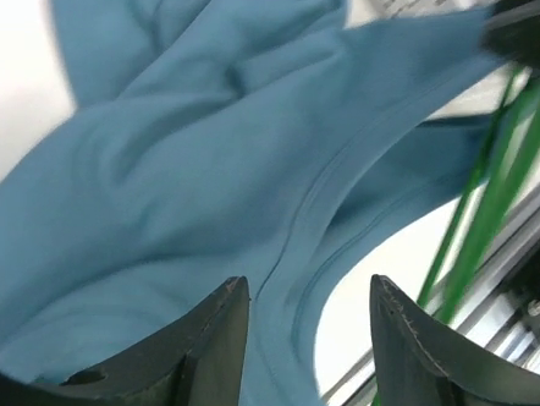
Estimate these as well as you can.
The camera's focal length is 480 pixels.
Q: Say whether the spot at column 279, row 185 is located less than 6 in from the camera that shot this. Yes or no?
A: no
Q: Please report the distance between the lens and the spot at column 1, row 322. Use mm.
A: around 241 mm
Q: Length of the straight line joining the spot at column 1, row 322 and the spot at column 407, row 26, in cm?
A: around 27 cm
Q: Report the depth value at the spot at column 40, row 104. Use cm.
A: around 29 cm
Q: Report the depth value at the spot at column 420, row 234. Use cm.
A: around 38 cm
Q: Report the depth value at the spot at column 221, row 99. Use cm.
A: around 29 cm
